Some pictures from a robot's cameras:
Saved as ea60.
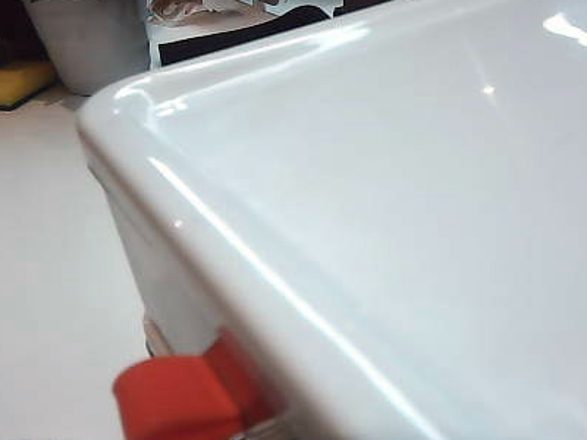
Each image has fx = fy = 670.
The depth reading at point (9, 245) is 60 centimetres.
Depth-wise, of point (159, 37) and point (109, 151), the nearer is point (109, 151).
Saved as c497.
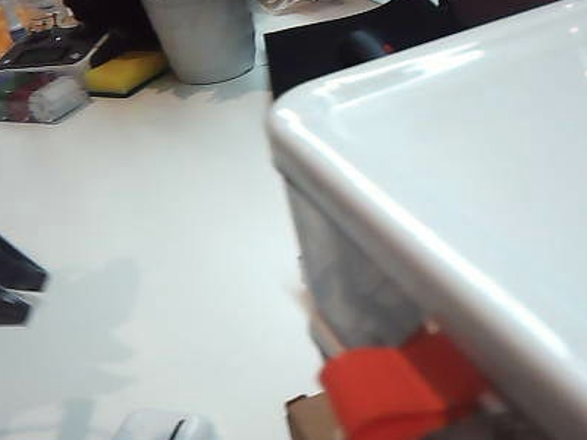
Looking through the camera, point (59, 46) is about 108 centimetres away.
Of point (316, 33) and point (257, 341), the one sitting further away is point (316, 33).
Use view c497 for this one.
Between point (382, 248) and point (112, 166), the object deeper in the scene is point (112, 166).
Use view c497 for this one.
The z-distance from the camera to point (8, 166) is 81 centimetres.
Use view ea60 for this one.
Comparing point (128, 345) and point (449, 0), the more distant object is point (128, 345).
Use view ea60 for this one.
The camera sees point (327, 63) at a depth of 15 centimetres.
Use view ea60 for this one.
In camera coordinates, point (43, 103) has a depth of 92 centimetres.
